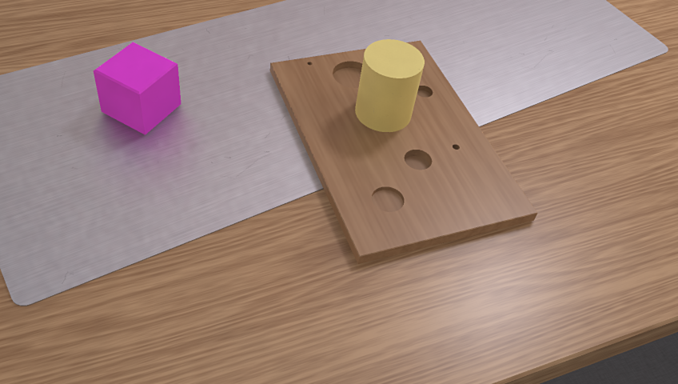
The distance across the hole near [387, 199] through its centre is 2.4 cm.
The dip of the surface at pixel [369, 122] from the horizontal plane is 90°.
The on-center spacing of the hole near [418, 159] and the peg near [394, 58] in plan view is 5.6 cm.
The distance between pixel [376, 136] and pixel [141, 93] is 17.8 cm.
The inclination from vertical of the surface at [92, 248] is 90°.
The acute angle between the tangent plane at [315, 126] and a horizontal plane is 0°.
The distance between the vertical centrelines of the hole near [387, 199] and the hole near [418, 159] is 4.9 cm.
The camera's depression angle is 49°.
